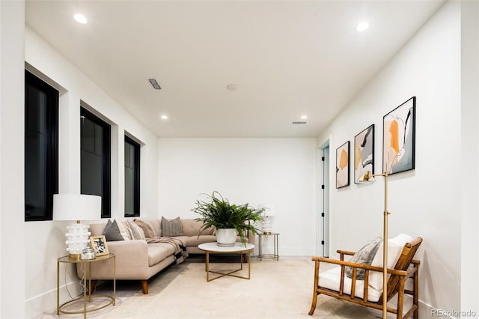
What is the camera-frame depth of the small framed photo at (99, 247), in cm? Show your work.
Edges: (96, 235), (101, 256)
Physical size parallel to the image plane ≈ 22.5 cm
Apparent size = √((101 − 96)² + (256 − 235)²) = 22 px
Focal length ≈ 340 px
Depth = focal length × physical size / apparent size = 340 × 22.5 / 22 = 347.7 cm
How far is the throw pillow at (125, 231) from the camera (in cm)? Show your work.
Edges: (121, 221), (128, 240)
Physical size parallel to the image plane ≈ 25.4 cm
Apparent size = √((128 − 121)² + (240 − 221)²) = 20 px
Depth = focal length × physical size / apparent size = 340 × 25.4 / 20 = 431.8 cm
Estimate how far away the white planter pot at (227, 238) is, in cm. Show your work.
Edges: (215, 237), (237, 237)
Physical size parallel to the image plane ≈ 31.5 cm
Apparent size = 237 − 215 = 22 px
Depth = focal length × physical size / apparent size = 340 × 31.5 / 22 = 486.8 cm
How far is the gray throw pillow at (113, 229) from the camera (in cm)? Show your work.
Edges: (113, 219), (113, 241)
Physical size parallel to the image plane ≈ 25.6 cm
Apparent size = 241 − 219 = 22 px
Depth = focal length × physical size / apparent size = 340 × 25.6 / 22 = 395.6 cm
